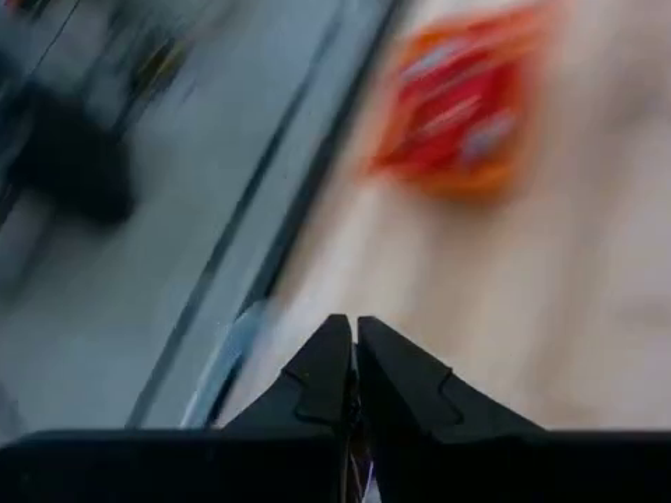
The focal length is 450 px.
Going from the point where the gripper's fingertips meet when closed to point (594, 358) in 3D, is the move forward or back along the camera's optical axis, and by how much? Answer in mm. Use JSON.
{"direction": "forward", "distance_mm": 178}

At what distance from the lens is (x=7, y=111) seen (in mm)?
2054

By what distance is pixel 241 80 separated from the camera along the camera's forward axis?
2.283 metres

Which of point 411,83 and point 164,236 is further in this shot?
point 164,236

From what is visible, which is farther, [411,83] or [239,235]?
[239,235]

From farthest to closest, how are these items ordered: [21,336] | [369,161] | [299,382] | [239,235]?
[21,336], [239,235], [369,161], [299,382]

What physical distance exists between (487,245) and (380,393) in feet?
0.967

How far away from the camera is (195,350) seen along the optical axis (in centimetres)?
162.8

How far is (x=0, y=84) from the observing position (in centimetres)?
200.9

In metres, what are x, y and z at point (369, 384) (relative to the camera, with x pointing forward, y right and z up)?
(0.087, 0.006, -0.026)

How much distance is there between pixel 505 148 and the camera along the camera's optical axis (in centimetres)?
35.5

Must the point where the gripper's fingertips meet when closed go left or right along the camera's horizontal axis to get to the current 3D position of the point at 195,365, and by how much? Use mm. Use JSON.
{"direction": "left", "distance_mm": 509}

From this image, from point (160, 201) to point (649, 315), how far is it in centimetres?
217.1

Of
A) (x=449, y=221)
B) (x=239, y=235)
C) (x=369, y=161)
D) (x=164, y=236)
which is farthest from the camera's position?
(x=164, y=236)

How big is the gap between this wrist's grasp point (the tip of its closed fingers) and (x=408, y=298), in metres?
0.264

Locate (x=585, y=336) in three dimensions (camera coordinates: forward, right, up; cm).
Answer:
(29.5, 15.9, -5.4)

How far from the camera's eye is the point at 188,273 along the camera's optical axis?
1843 mm

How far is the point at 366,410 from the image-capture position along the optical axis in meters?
0.090

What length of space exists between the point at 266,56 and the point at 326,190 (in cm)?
204.2

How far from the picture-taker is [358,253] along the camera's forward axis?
41.1 cm

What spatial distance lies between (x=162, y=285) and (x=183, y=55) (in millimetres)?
1568

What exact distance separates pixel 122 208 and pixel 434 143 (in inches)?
89.57

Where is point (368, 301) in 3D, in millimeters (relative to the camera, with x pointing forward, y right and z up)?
(385, 27, -42)

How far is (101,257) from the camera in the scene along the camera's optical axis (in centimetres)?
219.1

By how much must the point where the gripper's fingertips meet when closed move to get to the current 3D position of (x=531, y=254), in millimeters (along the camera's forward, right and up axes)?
(224, 137, 18)

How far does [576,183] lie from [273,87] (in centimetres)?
196.9

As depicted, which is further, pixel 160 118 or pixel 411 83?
pixel 160 118
